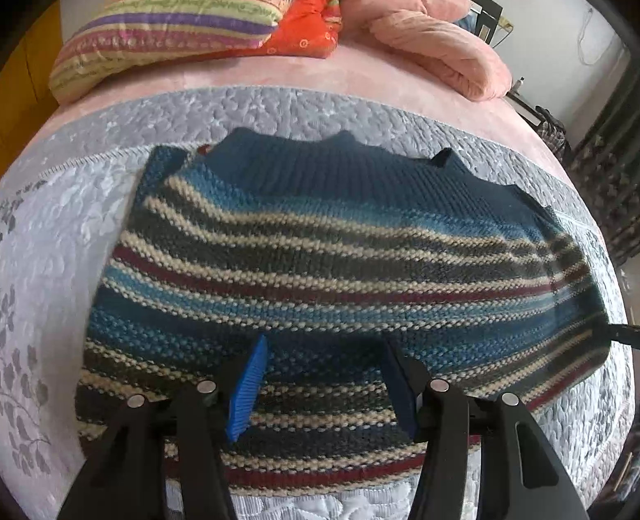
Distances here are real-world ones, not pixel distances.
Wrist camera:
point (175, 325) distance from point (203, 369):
3 cm
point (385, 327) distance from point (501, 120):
75 cm
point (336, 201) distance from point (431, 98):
44 cm
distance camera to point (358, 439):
10 cm
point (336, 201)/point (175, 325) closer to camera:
point (175, 325)
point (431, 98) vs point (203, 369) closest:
point (203, 369)
